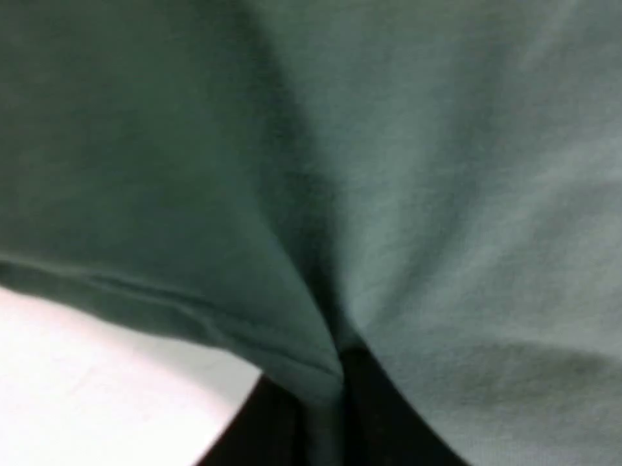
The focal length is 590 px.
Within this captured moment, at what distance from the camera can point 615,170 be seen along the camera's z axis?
0.106 m

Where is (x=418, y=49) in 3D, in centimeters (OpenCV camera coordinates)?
(1.7, -3.0, 9.6)

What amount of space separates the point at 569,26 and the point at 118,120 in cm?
7.4

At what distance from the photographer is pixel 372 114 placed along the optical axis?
0.099 m

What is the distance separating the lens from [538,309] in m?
0.116

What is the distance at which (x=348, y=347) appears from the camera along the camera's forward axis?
116 millimetres

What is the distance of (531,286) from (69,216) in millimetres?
86

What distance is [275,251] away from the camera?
4.21 inches

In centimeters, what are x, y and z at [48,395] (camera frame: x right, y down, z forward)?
(-5.4, 3.4, 12.1)

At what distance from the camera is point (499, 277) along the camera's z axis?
113 millimetres

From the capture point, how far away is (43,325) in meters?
0.113

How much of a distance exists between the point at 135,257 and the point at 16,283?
23 mm

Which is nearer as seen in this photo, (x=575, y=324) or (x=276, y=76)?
(x=276, y=76)

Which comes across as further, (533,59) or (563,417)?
(563,417)

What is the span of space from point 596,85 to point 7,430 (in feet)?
0.438

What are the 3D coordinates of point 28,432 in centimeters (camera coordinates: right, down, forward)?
(-6.1, 4.3, 12.5)

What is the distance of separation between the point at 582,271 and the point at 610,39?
0.139 ft

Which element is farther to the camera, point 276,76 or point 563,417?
point 563,417

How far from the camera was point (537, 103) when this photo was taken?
0.101 metres

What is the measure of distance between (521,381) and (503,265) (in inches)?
1.12

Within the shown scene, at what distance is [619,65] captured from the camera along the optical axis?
0.324 feet
